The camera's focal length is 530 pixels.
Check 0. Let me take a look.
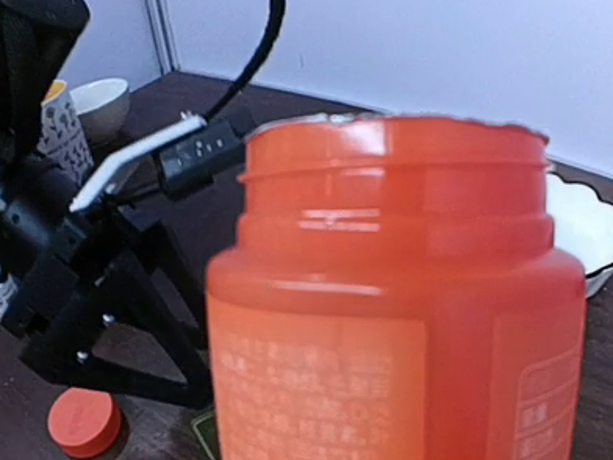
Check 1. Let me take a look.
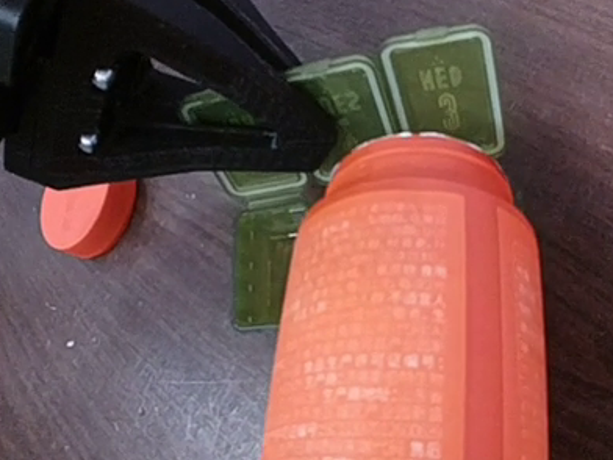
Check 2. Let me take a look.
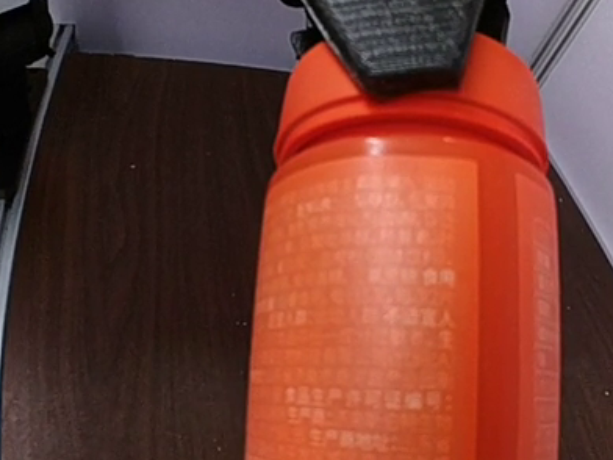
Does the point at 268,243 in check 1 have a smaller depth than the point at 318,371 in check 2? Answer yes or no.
No
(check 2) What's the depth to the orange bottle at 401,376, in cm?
About 6.3 cm
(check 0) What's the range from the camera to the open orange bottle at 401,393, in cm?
About 5.1 cm
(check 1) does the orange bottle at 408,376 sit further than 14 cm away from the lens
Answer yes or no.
No
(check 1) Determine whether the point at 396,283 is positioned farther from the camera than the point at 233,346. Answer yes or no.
No
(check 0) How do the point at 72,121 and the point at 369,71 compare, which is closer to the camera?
The point at 72,121
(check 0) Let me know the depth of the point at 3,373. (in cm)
About 38.7 cm
